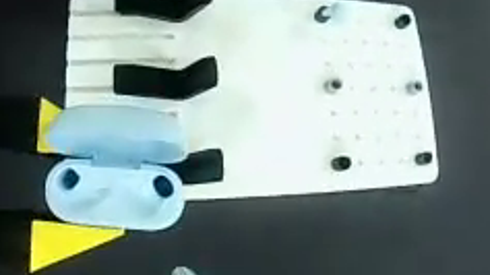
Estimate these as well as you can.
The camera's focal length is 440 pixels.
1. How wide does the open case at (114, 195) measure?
About 4.2 centimeters.
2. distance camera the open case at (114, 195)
About 15.2 centimeters.
